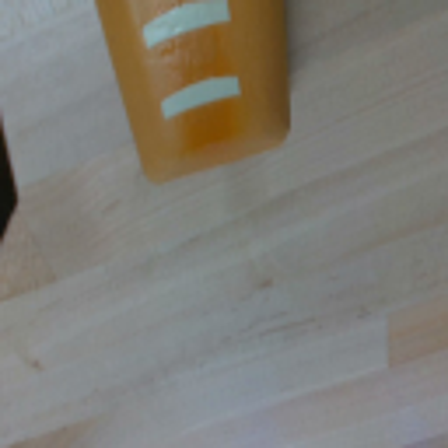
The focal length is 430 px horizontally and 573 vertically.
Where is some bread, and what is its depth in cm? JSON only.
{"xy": [197, 78], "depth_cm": 10.6}
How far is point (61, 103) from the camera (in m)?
0.137
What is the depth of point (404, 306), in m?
0.206
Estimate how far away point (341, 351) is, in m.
0.219
